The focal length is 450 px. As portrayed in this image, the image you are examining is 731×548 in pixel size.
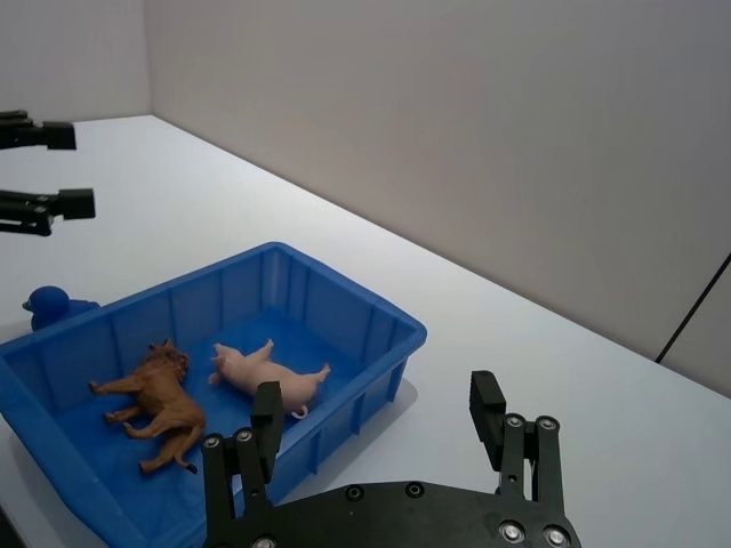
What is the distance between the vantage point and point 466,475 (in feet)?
1.070

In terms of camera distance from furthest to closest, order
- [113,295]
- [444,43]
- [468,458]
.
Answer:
1. [444,43]
2. [113,295]
3. [468,458]

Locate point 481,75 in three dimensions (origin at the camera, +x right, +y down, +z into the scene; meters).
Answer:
(0.132, -0.230, 0.517)

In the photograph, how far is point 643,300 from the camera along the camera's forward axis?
517mm

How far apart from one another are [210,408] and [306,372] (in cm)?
8.2

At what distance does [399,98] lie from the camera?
1.905 feet

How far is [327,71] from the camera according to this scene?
0.601m

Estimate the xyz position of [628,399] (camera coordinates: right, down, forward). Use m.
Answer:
(0.250, 0.119, 0.426)

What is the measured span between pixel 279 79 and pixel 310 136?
9.2cm

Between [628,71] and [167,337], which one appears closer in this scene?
[167,337]

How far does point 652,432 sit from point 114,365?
0.450 m

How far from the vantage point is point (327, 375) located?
0.352 meters

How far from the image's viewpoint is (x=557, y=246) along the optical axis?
0.551 m

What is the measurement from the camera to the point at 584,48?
45.3cm

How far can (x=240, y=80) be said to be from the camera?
68.5 centimetres

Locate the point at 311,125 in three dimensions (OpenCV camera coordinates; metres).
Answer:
(-0.082, -0.216, 0.648)

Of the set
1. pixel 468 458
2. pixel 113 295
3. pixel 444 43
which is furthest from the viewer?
pixel 444 43

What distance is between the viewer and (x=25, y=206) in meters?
0.250

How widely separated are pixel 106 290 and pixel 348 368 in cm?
24.8

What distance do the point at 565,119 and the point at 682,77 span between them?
10.8 cm

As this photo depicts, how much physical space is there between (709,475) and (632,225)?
25.9cm

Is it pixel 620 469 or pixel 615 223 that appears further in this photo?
pixel 615 223

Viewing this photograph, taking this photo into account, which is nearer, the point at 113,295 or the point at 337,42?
the point at 113,295
